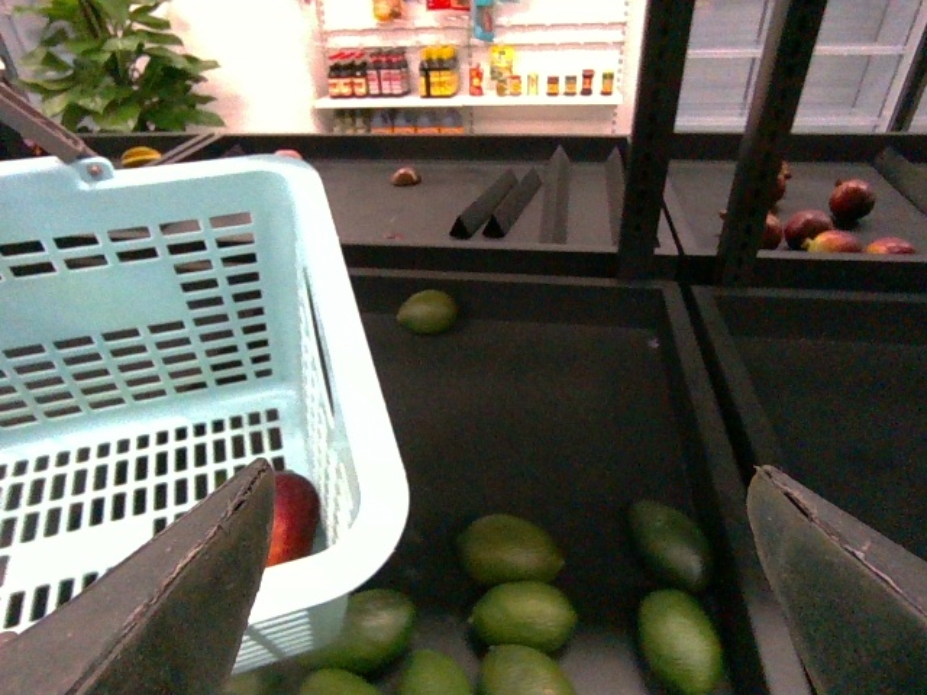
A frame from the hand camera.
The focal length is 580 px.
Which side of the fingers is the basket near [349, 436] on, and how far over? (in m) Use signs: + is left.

0.056

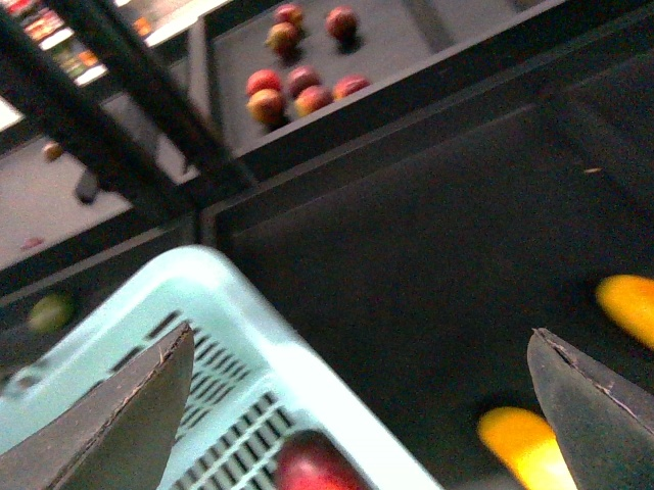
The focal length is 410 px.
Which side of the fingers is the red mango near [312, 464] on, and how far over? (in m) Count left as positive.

0.022

